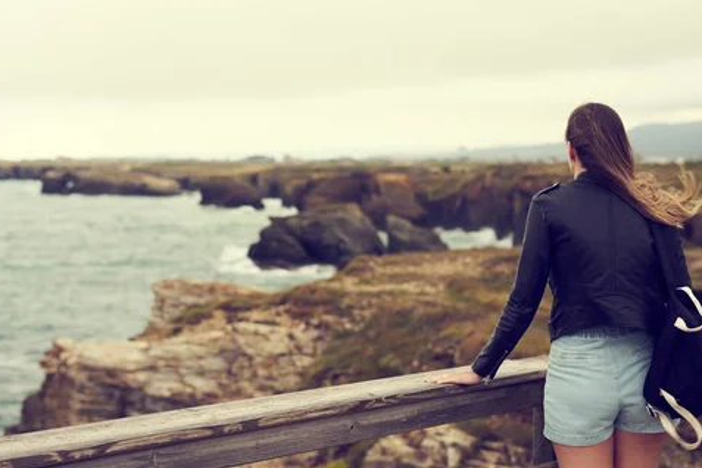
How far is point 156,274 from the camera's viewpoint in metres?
46.5

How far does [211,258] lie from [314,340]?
36.6 metres

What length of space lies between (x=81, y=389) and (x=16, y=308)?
90.5 ft

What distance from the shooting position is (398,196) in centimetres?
6002

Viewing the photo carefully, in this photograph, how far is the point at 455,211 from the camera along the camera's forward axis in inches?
2267

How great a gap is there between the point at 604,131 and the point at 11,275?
53.6 m

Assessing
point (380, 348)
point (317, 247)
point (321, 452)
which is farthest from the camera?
point (317, 247)

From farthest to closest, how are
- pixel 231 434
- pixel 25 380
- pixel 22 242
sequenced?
1. pixel 22 242
2. pixel 25 380
3. pixel 231 434

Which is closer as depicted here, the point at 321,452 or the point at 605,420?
the point at 605,420

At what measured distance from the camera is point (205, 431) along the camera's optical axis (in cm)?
286

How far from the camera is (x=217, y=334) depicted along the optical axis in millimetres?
15759

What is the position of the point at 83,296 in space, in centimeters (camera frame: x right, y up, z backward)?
(-1327, -310, -4186)

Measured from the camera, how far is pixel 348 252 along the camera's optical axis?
41744 mm

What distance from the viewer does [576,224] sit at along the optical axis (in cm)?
322

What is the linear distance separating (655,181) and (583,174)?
326 mm

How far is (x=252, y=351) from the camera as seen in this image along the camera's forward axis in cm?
1522

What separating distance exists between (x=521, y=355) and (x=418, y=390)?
8308 mm

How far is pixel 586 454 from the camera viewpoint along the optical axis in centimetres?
326

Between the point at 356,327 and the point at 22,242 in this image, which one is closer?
the point at 356,327

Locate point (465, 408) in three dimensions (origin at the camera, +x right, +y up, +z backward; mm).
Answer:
(505, -767, -3699)

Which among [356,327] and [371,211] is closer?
[356,327]

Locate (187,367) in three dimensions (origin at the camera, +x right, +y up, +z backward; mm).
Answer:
(-2842, -2318, -14670)

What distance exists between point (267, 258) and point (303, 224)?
2.66m
